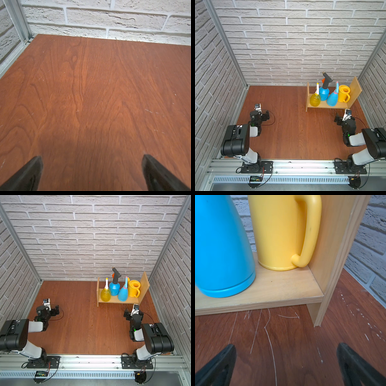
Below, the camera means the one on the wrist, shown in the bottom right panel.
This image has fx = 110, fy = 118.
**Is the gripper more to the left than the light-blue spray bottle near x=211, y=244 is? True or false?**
false

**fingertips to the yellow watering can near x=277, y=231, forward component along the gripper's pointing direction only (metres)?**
0.11 m.

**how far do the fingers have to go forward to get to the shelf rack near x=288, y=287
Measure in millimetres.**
Approximately 85 mm.

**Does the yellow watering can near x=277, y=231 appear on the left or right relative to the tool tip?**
Looks like left.

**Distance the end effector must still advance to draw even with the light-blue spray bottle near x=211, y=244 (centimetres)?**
6 cm ahead.

